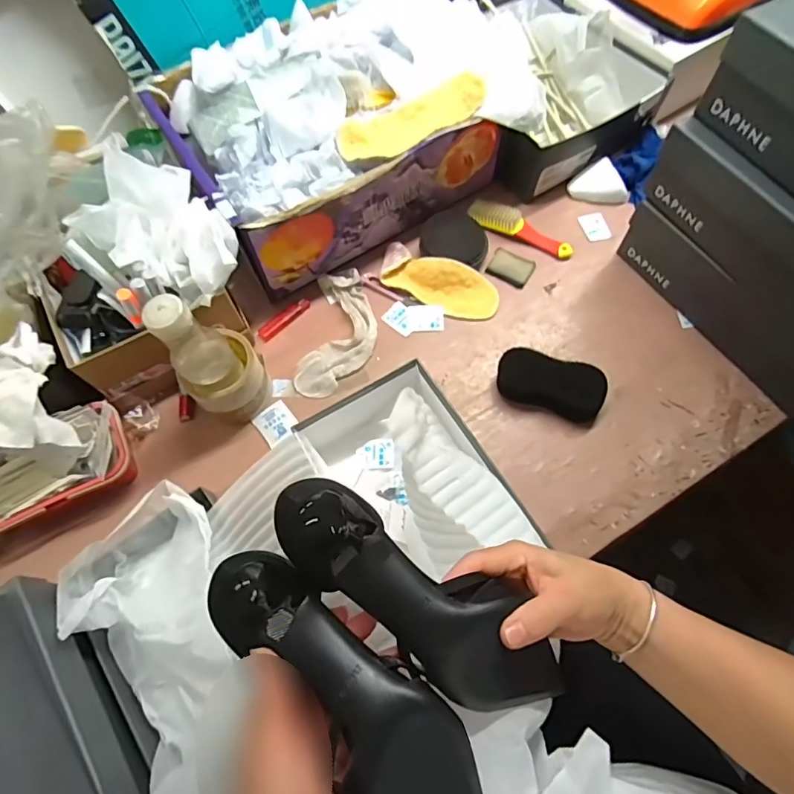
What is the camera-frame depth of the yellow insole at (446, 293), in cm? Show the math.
Edges: (402, 265), (496, 311)
Real size across the line of sight ≈ 14.2 cm
Apparent size = sqrt((496 - 402)^2 + (311 - 265)^2) = 105 px
Focal length ≈ 490 px
Distance = focal length * real size / apparent size = 490 * 14.2 / 105 = 66.3 cm
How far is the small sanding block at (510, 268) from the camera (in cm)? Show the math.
Edges: (491, 257), (531, 276)
Real size across the line of sight ≈ 6.2 cm
Apparent size = sqrt((531 - 491)^2 + (276 - 257)^2) = 44 px
Distance = focal length * real size / apparent size = 490 * 6.2 / 44 = 69.0 cm
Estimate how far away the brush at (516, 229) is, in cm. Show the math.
Edges: (469, 207), (573, 250)
Real size across the line of sight ≈ 16.0 cm
Apparent size = sqrt((573 - 469)^2 + (250 - 207)^2) = 113 px
Distance = focal length * real size / apparent size = 490 * 16.0 / 113 = 69.4 cm
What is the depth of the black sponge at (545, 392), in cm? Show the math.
Edges: (497, 365), (605, 401)
Real size across the line of sight ≈ 13.8 cm
Apparent size = sqrt((605 - 497)^2 + (401 - 365)^2) = 114 px
Distance = focal length * real size / apparent size = 490 * 13.8 / 114 = 59.3 cm
